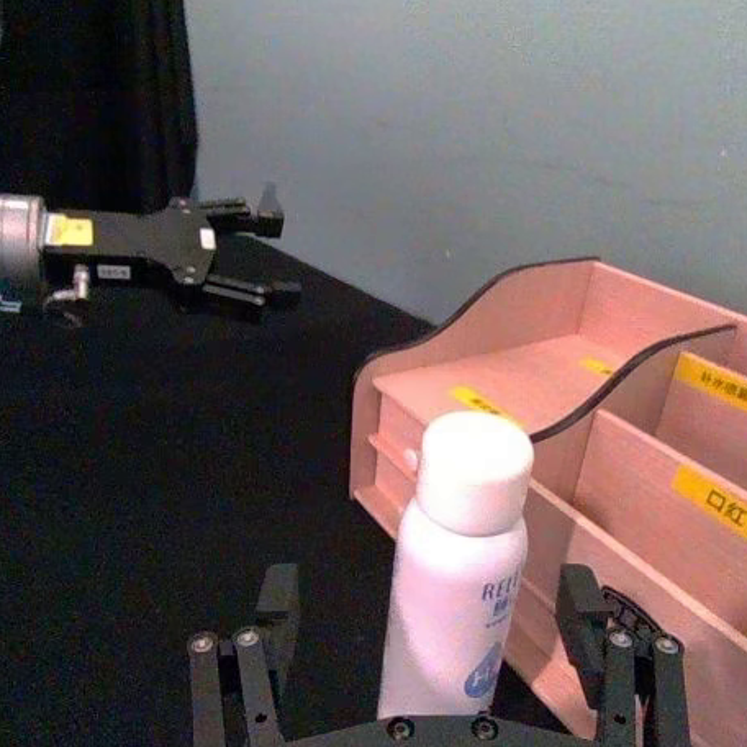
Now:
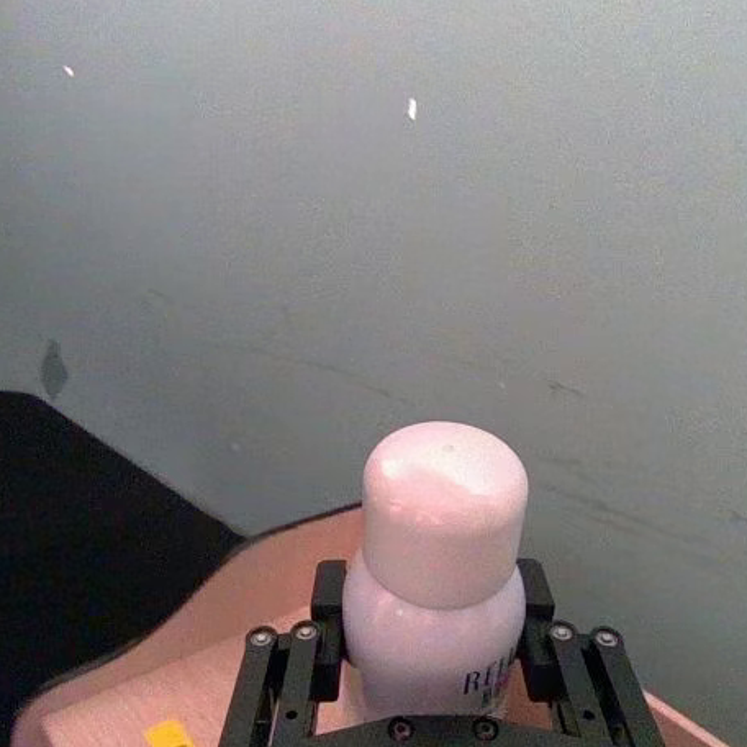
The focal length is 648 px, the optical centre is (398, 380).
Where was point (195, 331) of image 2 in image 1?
[411, 152]
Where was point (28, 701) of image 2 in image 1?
[364, 364]
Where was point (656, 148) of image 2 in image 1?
out of view
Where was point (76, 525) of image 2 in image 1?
[315, 321]
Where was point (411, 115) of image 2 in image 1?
out of view
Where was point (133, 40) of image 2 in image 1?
out of view
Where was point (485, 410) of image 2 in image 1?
[704, 179]
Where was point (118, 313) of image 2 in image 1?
[334, 148]
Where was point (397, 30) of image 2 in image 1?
out of view
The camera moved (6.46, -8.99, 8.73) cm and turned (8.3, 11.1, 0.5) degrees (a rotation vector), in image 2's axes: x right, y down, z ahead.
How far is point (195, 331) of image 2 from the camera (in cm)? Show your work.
Same point in image 1: (411, 152)
Lens distortion: small
Corrected for the turn = (411, 152) rotated by (-8.3, -11.1, -0.5) degrees = (285, 251)
Parallax in x = 285 - 195 = 90 px
Pixels from centre = 285 - 398 = -113 px
Depth = (focal length * move right - pixels from centre * move ahead) / parallax = (648 * 6.46 - (-113) * 8.73) / 90 = (4186.08 - (-986.49)) / 90 = 5172.57 / 90 = 57.5 cm
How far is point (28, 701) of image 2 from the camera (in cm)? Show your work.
Same point in image 1: (364, 364)
Lens distortion: small
Corrected for the turn = (364, 364) rotated by (-8.3, -11.1, -0.5) degrees = (235, 460)
Parallax in y = 460 - 701 = -241 px
Pixels from centre = 460 - 380 = 80 px
Depth = (focal length * move down - pixels from centre * move ahead) / parallax = (648 * (-8.99) - 80 * 8.73) / (-241) = (-5825.52 - 698.4) / (-241) = -6523.92 / (-241) = 27.1 cm
